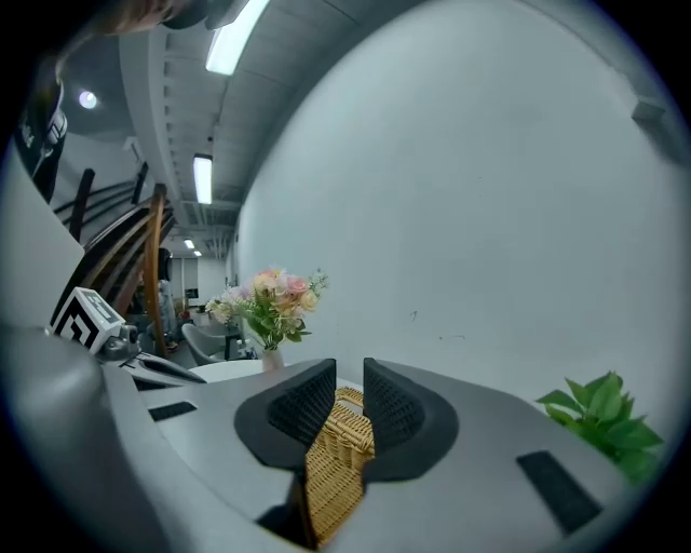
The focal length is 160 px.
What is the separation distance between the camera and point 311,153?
2.062ft

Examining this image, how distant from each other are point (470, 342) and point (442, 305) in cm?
8.6

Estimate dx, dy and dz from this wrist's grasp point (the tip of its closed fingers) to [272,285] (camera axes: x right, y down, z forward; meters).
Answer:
(-0.139, -0.038, 0.189)

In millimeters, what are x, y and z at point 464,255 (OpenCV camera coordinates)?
(200, -39, 247)

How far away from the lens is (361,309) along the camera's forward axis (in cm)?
42.1

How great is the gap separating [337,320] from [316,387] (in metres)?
0.417

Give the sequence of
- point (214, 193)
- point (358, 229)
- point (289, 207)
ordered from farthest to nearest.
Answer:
point (214, 193) > point (289, 207) > point (358, 229)

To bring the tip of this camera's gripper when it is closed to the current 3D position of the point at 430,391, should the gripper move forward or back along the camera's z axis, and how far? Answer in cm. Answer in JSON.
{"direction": "back", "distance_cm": 4.4}

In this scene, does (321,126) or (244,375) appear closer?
(244,375)

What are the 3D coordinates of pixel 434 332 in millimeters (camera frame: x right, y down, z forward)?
(166, 105, 287)

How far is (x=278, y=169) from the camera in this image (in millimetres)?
994

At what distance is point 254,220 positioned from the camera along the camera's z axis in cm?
148.9

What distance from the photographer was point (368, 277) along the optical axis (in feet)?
1.324

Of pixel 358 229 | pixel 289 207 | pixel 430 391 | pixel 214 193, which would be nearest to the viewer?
pixel 430 391

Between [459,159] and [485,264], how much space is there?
0.201 m

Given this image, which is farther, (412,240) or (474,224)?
(412,240)

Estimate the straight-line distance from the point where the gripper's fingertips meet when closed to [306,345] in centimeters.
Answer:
61.0

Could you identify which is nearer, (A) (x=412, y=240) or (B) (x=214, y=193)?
(A) (x=412, y=240)

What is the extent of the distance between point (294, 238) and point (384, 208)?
0.500 m

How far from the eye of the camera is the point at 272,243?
0.979m

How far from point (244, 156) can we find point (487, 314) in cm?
300.3

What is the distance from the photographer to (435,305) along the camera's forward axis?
0.287 meters

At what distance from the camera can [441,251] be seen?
0.277 meters

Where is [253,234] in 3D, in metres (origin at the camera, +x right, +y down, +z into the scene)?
(-0.973, -0.440, 1.499)

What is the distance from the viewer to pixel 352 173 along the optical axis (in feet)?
1.432

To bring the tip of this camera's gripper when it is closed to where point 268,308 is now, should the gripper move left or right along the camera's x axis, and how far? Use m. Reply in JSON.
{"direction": "left", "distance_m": 0.151}

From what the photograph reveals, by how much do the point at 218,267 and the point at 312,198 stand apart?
4.904 meters
